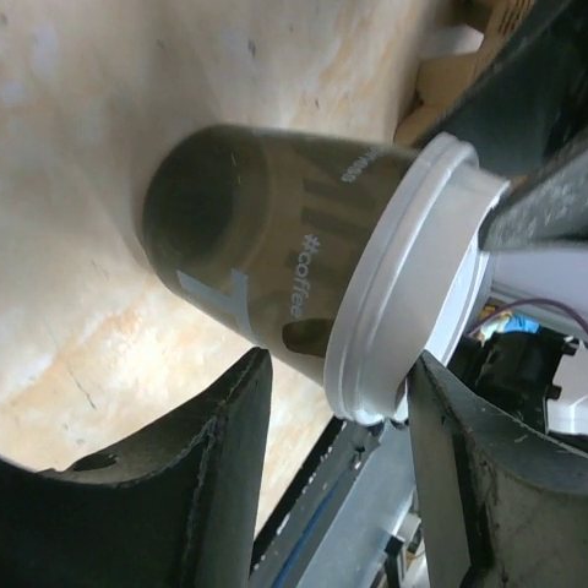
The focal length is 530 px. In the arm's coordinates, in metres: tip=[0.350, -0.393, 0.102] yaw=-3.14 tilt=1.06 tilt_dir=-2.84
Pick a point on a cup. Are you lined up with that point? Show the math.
Cup: pixel (256, 251)
Where the gripper would land if lowered vertically: (210, 311)
Offset right in the picture ≈ 0.001 m
Offset up in the picture ≈ 0.027 m
Picture right, in the arm's axes = (cos(yaw), sin(yaw)) = (cos(-3.14), sin(-3.14)) = (-1.000, -0.002)
Picture up, in the arm's axes = (-sin(yaw), cos(yaw)) = (0.002, -1.000)
Move = offset right × picture right + offset up × picture up = 0.001 × (-1.000, -0.002) + 0.027 × (0.002, -1.000) = (-0.001, -0.027) m
Target = tip + move = (0.350, -0.393) + (-0.001, -0.027) = (0.349, -0.420) m
Length of the move = √((-0.001)² + (-0.027)²) = 0.027 m
Lined up (within 0.02 m)? 0.027 ≥ 0.02, so no
